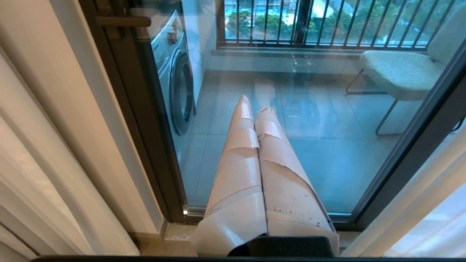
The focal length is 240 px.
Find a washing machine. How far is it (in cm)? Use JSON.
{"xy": [169, 42], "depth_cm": 64.7}
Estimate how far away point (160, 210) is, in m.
1.14
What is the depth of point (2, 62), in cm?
47.9
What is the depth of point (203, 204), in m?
1.19
